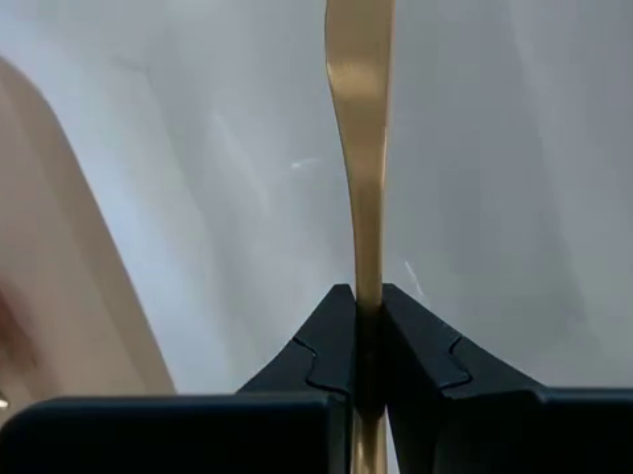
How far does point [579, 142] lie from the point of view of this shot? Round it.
0.15 meters

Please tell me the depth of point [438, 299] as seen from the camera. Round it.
0.17 meters

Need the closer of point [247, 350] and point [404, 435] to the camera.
Point [404, 435]

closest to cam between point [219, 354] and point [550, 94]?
Point [550, 94]

